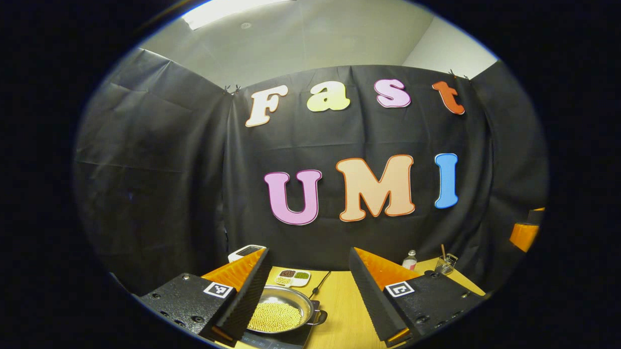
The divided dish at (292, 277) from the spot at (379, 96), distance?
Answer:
110.2 centimetres.
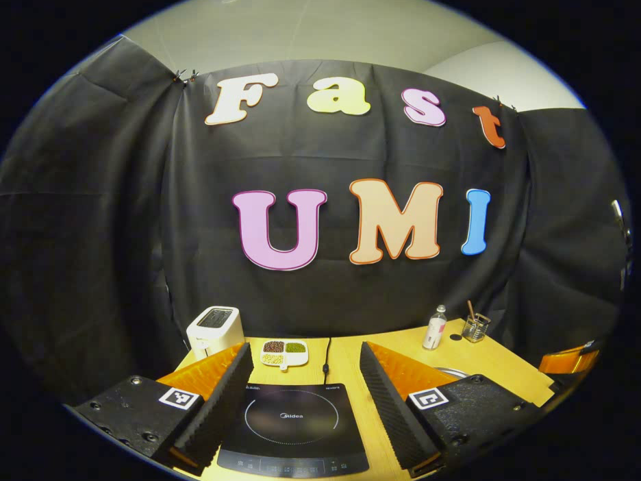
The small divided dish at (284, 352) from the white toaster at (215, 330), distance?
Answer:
25.4 centimetres.
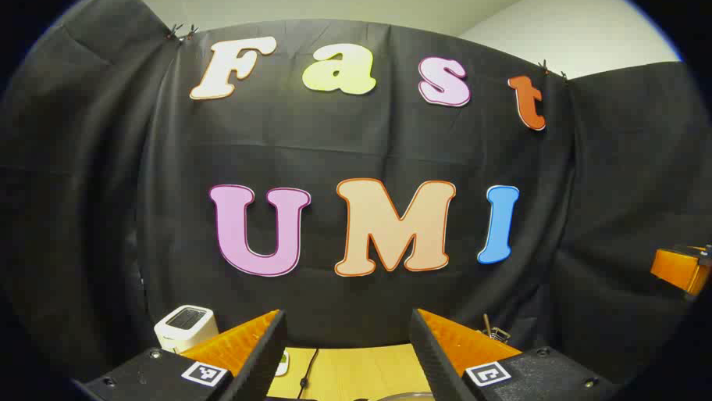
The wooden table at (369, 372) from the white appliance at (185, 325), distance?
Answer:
52.5 centimetres.
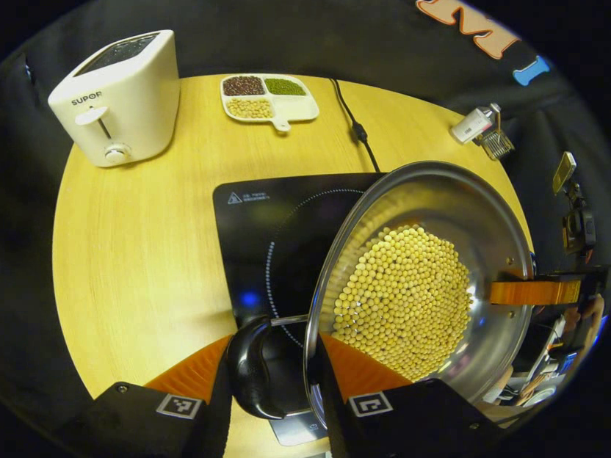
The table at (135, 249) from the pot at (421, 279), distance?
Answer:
29.0 centimetres.
